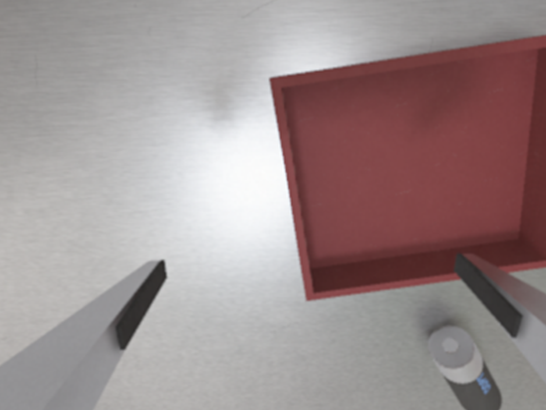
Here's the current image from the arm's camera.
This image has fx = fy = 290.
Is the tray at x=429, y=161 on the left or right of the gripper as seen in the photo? right
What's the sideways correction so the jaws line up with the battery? right by 4.5 inches
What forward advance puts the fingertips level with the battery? 2.3 inches
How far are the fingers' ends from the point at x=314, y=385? 8.2 inches
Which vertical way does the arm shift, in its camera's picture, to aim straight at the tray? up
